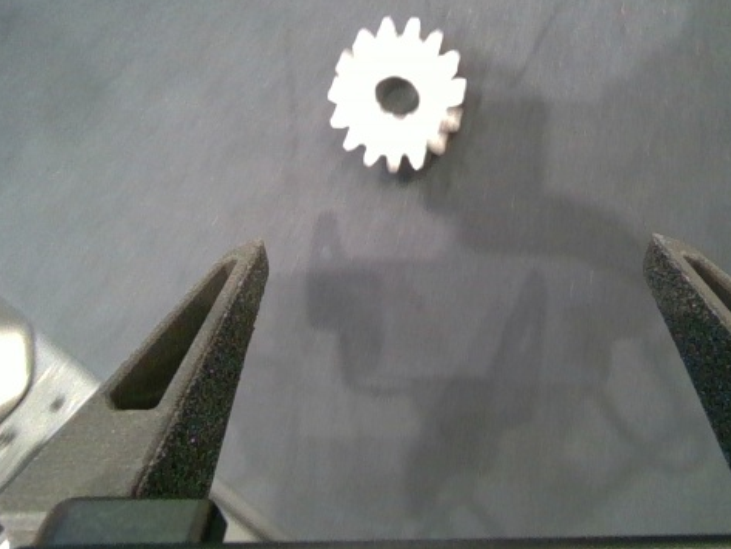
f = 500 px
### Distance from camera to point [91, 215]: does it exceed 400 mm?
no

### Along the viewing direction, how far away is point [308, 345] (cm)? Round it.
around 22 cm

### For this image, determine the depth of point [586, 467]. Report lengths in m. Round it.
around 0.21 m

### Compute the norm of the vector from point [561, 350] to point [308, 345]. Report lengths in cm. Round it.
around 10 cm

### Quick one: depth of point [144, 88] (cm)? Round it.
around 20 cm

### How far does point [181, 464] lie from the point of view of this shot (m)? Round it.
around 0.08 m

